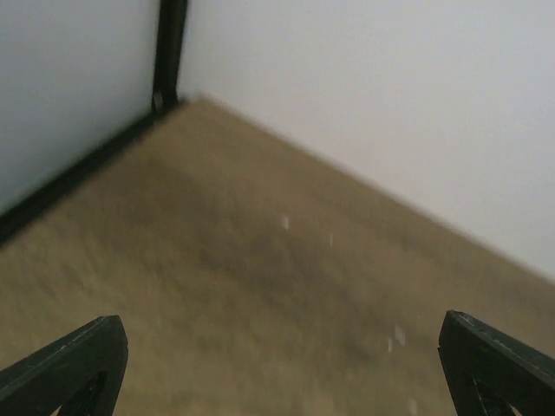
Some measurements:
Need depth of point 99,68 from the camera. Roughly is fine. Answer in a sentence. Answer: I'd say 40 cm.
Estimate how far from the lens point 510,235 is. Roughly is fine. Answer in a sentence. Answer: I'd estimate 53 cm.
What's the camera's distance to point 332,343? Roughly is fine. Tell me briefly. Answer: Approximately 34 cm.
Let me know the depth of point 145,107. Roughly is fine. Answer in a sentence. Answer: Its depth is about 53 cm.
